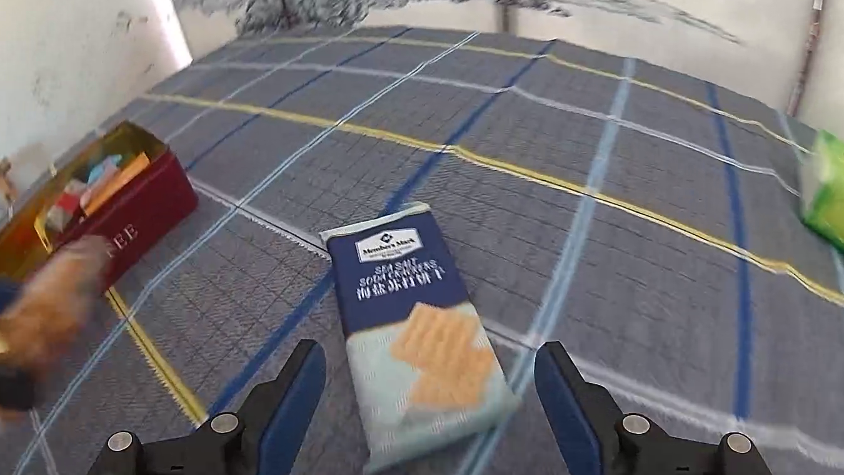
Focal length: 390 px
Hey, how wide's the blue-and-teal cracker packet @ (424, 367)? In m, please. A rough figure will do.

0.05m

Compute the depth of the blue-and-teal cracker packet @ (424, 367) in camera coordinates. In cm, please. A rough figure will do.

14cm

